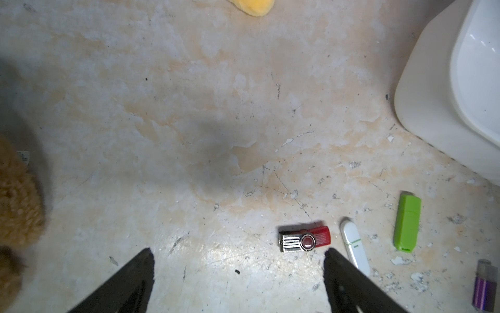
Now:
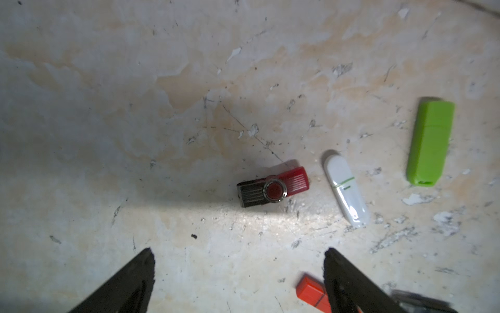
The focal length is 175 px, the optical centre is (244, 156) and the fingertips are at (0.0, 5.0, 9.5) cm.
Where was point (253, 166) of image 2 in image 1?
[291, 220]
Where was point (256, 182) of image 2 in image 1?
[293, 233]
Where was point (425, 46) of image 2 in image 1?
[403, 160]
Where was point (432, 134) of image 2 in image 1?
[408, 216]
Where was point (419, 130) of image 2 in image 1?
[401, 212]
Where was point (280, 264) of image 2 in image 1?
[302, 304]
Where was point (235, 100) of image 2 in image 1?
[284, 171]
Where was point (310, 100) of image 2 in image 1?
[334, 180]
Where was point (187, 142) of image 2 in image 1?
[245, 195]
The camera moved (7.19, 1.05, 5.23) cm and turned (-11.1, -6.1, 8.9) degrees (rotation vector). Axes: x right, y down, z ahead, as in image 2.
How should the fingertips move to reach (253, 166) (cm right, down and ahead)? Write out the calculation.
In image 1: (291, 220)
Lens distortion: small
Without the rotation = (291, 220) rotated by (11.1, 6.1, -8.9) degrees = (316, 176)
Disparity in x = 316 - 253 = 63 px
Pixels from centre = 316 - 244 = 72 px
Depth = (focal length * move right - pixels from centre * move ahead) / disparity = (175 * 7.19 - 72 * 5.23) / 63 = (1258.25 - 376.56) / 63 = 881.69 / 63 = 14.0 cm
Right of the camera = (x - centre x) * depth / focal length = (253 - 244) * 14.0 / 175 = 0.7 cm
Down from the camera = (y - centre y) * depth / focal length = (166 - 156) * 14.0 / 175 = 0.8 cm
From the fingertips = (right, down, depth) - fingertips = (0.7, 0.8, 14.0) - (0.0, 5.0, 9.5) = (0.7, -4.2, 4.5) cm
Between the fingers? no
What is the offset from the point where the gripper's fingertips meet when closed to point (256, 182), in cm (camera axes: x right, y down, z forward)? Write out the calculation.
In image 1: (293, 233)
Lens distortion: small
Without the rotation = (293, 233) rotated by (11.1, 6.1, -8.9) degrees = (319, 188)
Disparity in x = 319 - 256 = 63 px
Pixels from centre = 319 - 244 = 75 px
Depth = (focal length * move right - pixels from centre * move ahead) / disparity = (175 * 7.19 - 75 * 5.23) / 63 = (1258.25 - 392.25) / 63 = 866 / 63 = 13.7 cm
Right of the camera ~ 1.0 cm
Down from the camera ~ 1.9 cm
From the fingertips = (right, down, depth) - fingertips = (1.0, 1.9, 13.7) - (0.0, 5.0, 9.5) = (1.0, -3.1, 4.2) cm
Between the fingers? no
